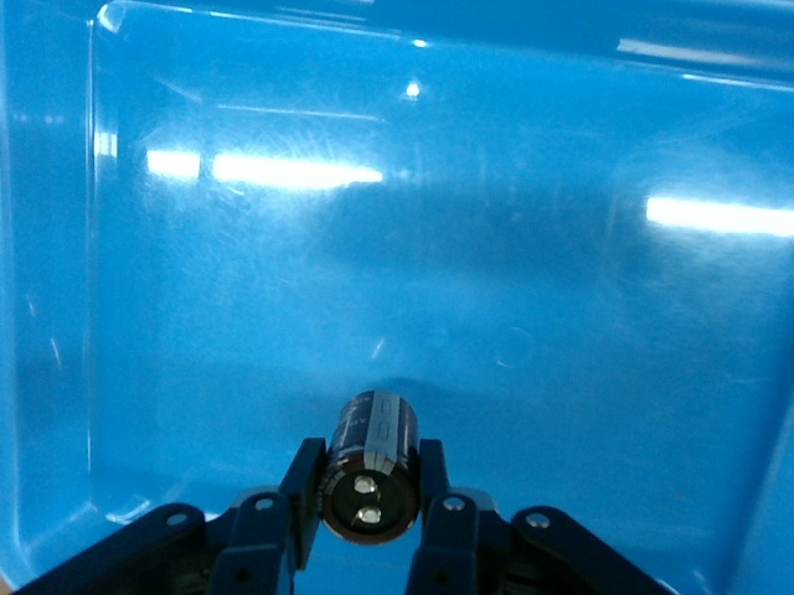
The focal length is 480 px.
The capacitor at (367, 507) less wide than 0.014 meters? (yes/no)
no

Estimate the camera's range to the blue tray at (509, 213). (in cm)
about 18.0 centimeters

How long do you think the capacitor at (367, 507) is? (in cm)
about 5.1 centimeters

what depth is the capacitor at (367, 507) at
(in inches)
about 5.4 inches

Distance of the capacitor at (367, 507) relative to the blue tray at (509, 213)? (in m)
about 0.113 meters

